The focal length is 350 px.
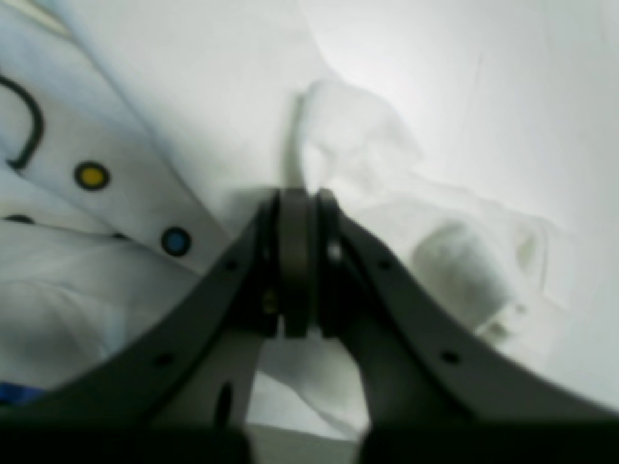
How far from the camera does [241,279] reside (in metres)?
0.079

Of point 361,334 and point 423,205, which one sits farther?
point 423,205

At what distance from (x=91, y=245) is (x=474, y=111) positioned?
0.161 meters

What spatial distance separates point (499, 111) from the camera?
0.136 m

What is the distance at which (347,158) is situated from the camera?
123 mm

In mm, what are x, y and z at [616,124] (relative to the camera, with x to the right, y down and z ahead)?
(124, -43, 141)

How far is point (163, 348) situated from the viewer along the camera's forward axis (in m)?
0.060

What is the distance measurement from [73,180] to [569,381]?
0.863ft

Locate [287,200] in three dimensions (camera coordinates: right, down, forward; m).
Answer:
(-0.006, -0.009, 0.102)

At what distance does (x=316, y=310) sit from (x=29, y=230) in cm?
12.6

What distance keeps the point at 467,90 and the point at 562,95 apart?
0.038 m

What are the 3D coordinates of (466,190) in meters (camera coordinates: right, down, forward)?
(0.062, -0.016, 0.140)

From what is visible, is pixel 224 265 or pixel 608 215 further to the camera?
pixel 608 215

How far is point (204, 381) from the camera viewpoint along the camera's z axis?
0.197 feet

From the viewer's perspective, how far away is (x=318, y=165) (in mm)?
122

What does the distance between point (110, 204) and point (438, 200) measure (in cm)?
12.5

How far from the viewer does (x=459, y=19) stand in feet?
0.403

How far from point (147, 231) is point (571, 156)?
6.76 inches

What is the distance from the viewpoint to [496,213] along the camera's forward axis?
14.4 cm

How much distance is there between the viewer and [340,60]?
121 mm
